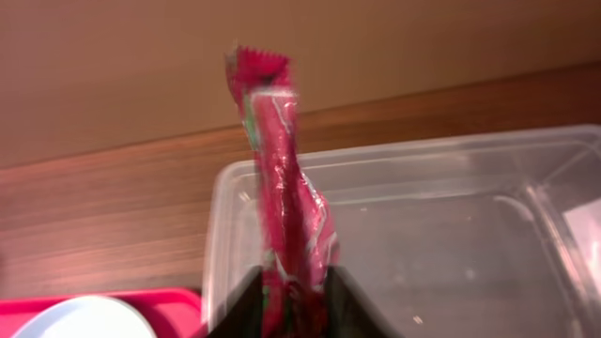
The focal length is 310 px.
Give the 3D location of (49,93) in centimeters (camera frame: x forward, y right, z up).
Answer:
(31.9, -26.3, 7.9)

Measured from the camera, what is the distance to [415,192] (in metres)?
0.326

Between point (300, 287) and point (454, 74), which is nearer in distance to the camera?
point (300, 287)

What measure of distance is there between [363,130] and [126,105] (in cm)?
28.2

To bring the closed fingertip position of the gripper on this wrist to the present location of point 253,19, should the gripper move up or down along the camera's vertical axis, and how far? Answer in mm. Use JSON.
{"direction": "up", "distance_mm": 169}

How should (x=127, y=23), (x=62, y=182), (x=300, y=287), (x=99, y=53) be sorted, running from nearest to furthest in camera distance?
(x=300, y=287), (x=127, y=23), (x=99, y=53), (x=62, y=182)

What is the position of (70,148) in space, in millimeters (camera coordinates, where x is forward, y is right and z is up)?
(406, -305, 26)

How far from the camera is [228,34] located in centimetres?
28.3

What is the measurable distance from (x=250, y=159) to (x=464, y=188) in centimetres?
24.4

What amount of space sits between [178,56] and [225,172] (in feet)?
0.443

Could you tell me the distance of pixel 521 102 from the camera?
0.367 metres

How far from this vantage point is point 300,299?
0.082 meters

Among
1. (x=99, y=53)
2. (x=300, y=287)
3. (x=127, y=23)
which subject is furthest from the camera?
(x=99, y=53)

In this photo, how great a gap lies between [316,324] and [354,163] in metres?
0.178

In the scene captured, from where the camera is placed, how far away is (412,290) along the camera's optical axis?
0.945 feet

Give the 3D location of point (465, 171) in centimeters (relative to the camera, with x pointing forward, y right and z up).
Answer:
(28.6, 15.8, -0.3)

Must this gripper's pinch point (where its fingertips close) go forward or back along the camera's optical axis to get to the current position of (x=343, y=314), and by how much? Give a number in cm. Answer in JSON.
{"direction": "back", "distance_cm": 2.7}

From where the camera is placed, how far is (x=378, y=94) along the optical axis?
0.385 m

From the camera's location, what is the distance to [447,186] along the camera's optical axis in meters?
0.321

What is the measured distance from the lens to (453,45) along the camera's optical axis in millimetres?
326

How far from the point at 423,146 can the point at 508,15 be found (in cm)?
18.0

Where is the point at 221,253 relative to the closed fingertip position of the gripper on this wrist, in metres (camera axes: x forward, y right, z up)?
(0.131, -0.057, -0.028)

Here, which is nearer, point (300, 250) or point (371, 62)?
point (300, 250)

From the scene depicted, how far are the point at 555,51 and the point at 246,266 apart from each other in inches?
16.75

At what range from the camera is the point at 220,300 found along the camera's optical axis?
0.214 metres

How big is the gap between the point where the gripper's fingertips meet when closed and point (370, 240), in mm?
235

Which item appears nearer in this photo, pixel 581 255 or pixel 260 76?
pixel 260 76
